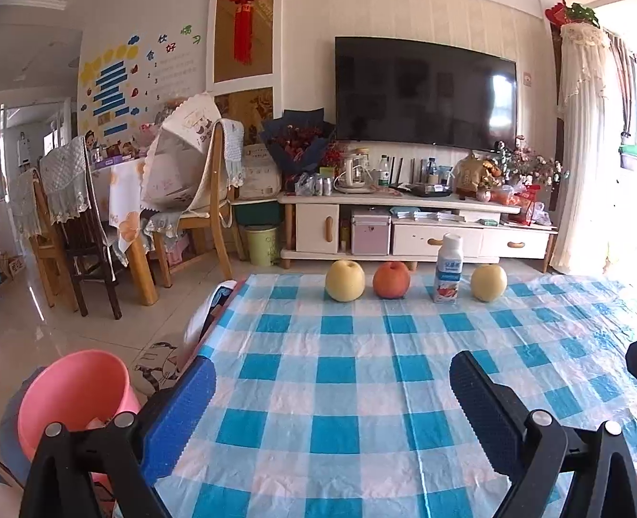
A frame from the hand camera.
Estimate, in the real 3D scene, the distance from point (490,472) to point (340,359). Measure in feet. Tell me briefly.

Straight line: 0.9 feet.

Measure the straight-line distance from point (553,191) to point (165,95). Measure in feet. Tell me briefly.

It's about 9.5 feet.

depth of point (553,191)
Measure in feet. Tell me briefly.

Around 5.1 feet.

